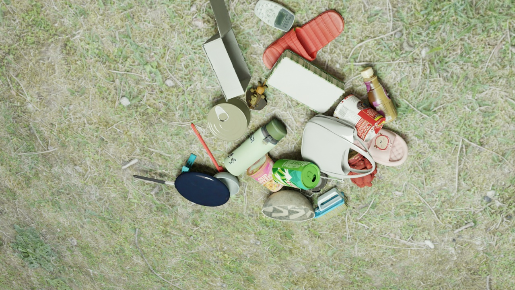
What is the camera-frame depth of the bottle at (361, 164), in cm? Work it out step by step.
Opposite edges: (360, 153), (360, 187)
Physical size parallel to the image plane ≈ 10.4 cm
Size in the image = 187 - 153 = 34 px
Focal length ≈ 370 px
Distance = focal length * physical size / size in the image = 370 * 10.4 / 34 = 113.2 cm
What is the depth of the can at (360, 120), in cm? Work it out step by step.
Opposite edges: (339, 102), (378, 133)
Physical size parallel to the image plane ≈ 14.0 cm
Size in the image = sqrt((378 - 339)^2 + (133 - 102)^2) = 50 px
Distance = focal length * physical size / size in the image = 370 * 14.0 / 50 = 103.6 cm
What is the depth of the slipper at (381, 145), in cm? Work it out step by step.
Opposite edges: (379, 130), (402, 164)
Physical size parallel to the image plane ≈ 12.0 cm
Size in the image = sqrt((402 - 379)^2 + (164 - 130)^2) = 41 px
Distance = focal length * physical size / size in the image = 370 * 12.0 / 41 = 108.3 cm
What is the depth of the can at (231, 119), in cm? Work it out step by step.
Opposite edges: (206, 118), (250, 118)
Physical size parallel to the image plane ≈ 13.9 cm
Size in the image = 250 - 206 = 44 px
Distance = focal length * physical size / size in the image = 370 * 13.9 / 44 = 116.9 cm
